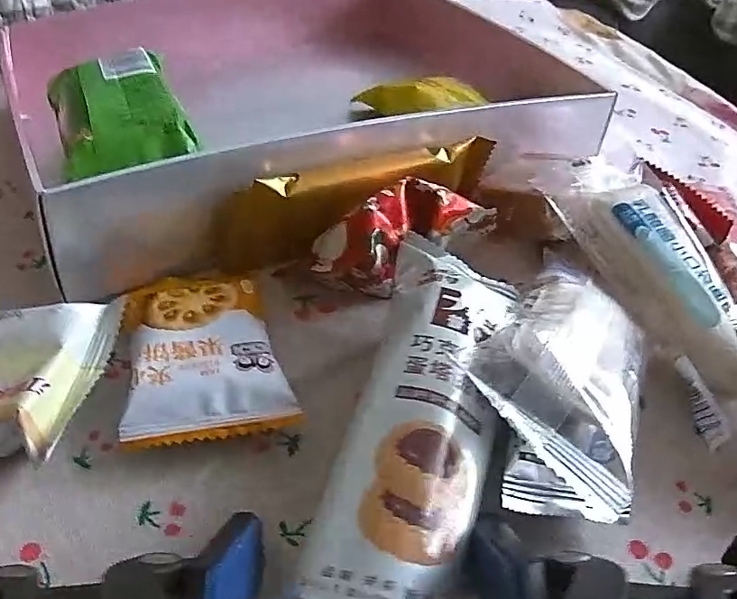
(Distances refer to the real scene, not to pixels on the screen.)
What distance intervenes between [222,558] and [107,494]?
77mm

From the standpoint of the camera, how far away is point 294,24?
39.2cm

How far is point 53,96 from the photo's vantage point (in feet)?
0.869

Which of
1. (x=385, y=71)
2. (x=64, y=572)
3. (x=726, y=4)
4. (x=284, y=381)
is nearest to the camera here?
(x=64, y=572)

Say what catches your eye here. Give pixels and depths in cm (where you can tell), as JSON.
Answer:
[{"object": "long cookie pack", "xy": [415, 481], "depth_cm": 13.5}, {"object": "pink tray", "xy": [332, 119]}]

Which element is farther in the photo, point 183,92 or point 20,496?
point 183,92

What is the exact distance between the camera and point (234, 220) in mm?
218

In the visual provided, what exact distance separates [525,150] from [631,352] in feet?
0.404

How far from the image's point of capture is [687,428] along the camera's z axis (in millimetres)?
198

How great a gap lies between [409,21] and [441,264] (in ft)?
0.911

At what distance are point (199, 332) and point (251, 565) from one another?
8.9cm

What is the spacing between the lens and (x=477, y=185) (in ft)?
0.862

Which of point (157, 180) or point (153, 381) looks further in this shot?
point (157, 180)

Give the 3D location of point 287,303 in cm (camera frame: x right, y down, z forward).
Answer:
(-2.7, 0.1, 22.3)

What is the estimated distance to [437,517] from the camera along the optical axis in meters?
0.131

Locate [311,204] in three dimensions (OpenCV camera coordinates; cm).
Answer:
(-1.9, -3.2, 22.2)

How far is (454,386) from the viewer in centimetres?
15.6

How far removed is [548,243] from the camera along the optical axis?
26.2cm
